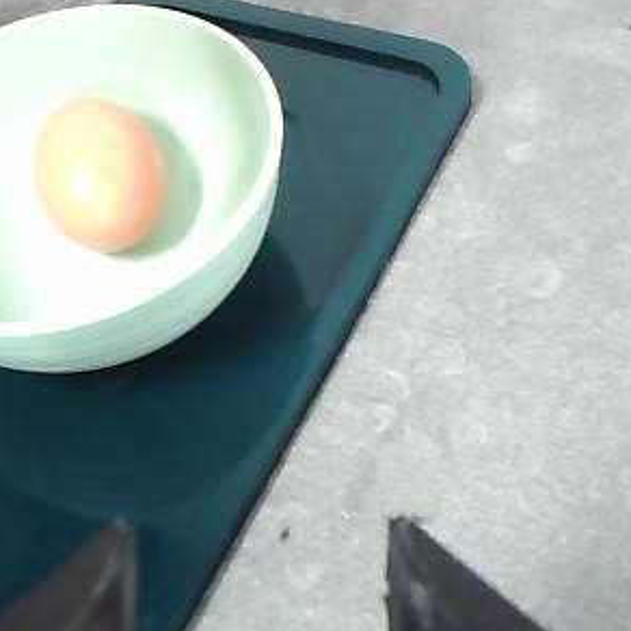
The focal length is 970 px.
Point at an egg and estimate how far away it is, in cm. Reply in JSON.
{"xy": [100, 165], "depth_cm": 31.2}
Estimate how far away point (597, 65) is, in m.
0.368
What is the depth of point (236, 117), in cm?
31.2
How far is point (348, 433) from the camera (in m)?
0.293
